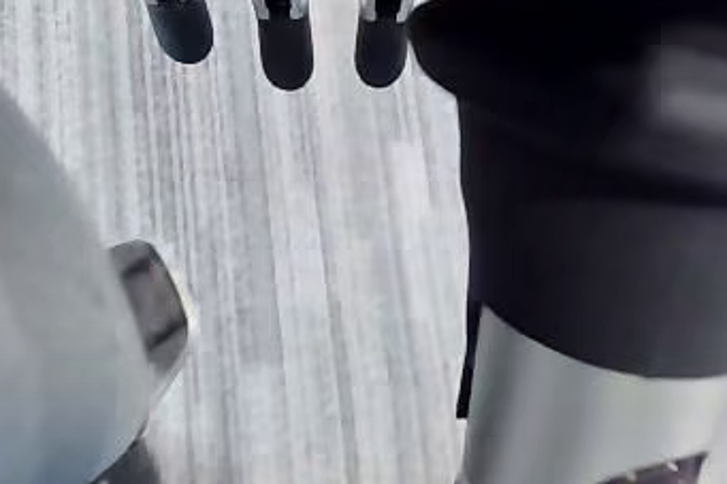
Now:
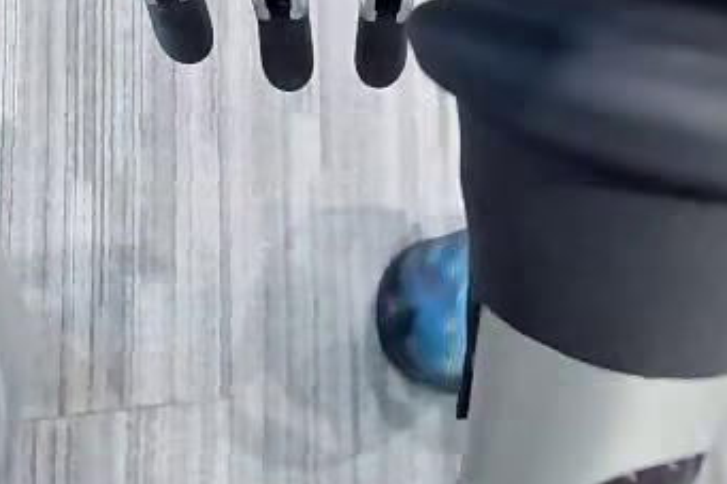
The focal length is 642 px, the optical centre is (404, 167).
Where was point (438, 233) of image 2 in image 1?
hidden
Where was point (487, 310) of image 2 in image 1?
on the gripper
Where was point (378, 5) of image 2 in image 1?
on the gripper
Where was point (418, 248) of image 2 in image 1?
hidden
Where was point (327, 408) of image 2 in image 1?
out of view
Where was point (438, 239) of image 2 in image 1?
hidden
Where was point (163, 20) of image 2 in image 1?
on the gripper
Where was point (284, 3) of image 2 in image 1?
on the gripper
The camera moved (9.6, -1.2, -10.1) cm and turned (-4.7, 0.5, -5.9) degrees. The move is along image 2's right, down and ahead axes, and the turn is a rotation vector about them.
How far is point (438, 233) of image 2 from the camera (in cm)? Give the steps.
Match in image 1: hidden, so can't triangulate
Depth ≈ 68.3 cm
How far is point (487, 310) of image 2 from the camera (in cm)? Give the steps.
Match in image 1: it moves with the camera, so can't triangulate
Depth ≈ 8.0 cm
